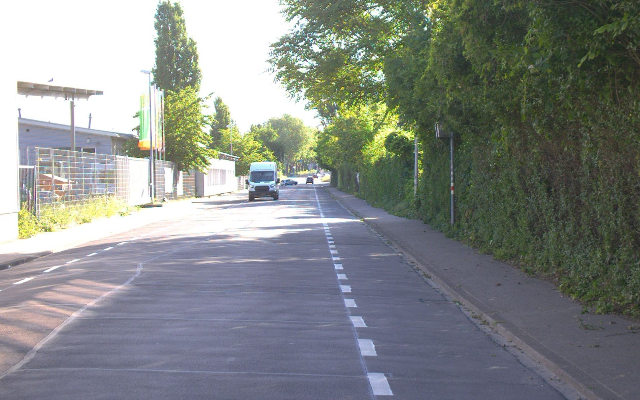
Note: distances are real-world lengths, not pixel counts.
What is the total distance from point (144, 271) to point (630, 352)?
9003 mm

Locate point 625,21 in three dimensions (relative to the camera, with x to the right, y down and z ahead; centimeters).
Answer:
(264, -153, 993)

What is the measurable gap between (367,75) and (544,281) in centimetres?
1815

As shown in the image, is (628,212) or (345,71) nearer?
(628,212)

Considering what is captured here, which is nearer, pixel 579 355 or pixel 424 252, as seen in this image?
pixel 579 355

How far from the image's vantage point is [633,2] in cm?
945

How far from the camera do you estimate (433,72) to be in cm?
2109

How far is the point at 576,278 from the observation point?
49.3 feet

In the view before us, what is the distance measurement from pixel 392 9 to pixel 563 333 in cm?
2034

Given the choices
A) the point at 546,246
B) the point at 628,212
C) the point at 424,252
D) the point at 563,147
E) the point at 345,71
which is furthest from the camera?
the point at 345,71

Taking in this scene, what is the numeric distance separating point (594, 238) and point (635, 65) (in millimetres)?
4263

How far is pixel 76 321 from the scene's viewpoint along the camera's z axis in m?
11.4

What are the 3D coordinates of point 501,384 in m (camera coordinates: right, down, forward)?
(1.34, 1.35, 8.49)

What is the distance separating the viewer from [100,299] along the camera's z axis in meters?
13.6

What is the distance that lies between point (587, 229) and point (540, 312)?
3388 mm

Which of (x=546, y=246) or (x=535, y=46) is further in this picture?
(x=546, y=246)

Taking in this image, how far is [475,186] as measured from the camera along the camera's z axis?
2787 cm

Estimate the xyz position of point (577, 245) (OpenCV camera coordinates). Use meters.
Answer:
(3.63, 0.64, 16.24)

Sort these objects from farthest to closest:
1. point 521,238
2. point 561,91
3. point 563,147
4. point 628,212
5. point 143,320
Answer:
point 521,238, point 563,147, point 561,91, point 628,212, point 143,320

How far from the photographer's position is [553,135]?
55.5 ft

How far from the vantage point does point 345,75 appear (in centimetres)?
3335

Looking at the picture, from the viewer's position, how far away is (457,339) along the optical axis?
1063 cm

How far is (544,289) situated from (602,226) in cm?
110
